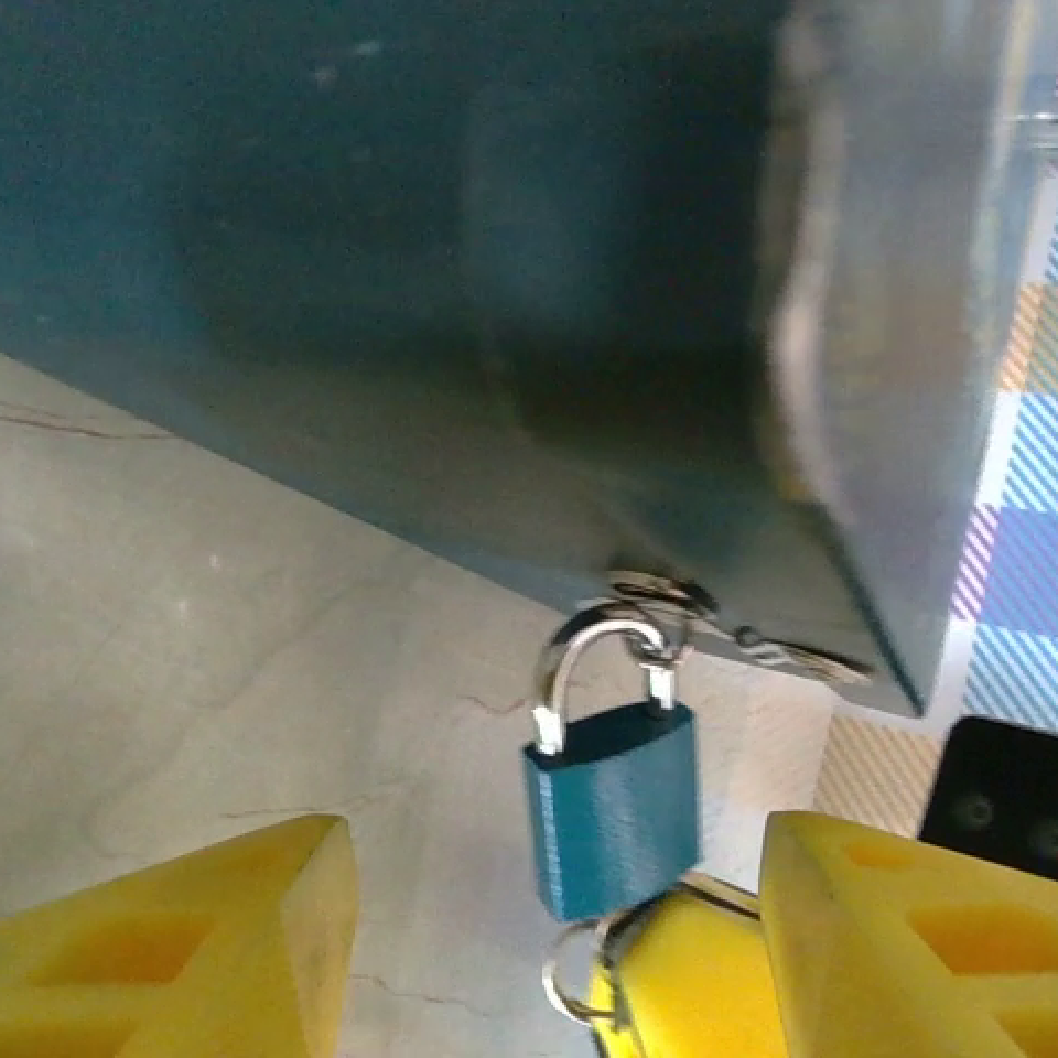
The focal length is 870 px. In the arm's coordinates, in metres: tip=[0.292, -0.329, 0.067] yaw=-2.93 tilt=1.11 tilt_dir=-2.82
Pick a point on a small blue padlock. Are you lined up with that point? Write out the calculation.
Small blue padlock: pixel (613, 776)
Going straight down, the gripper lands at: (239, 750)
Offset right in the image ≈ 0.019 m
Offset up in the image ≈ -0.003 m
Image right, in the arm's axes = (cos(yaw), sin(yaw)) = (cos(-2.93), sin(-2.93)) = (-0.978, -0.210)
Image up, in the arm's axes = (-sin(yaw), cos(yaw)) = (0.210, -0.978)
Move = offset right × image right + offset up × image up = 0.019 × (-0.978, -0.210) + (-0.003) × (0.210, -0.978) = (-0.019, -0.001) m
Target = tip + move = (0.292, -0.329) + (-0.019, -0.001) = (0.273, -0.330) m
Distance to move = √((-0.019)² + (-0.001)²) = 0.019 m
Lined up (within 0.02 m)? 0.019 < 0.02, so yes
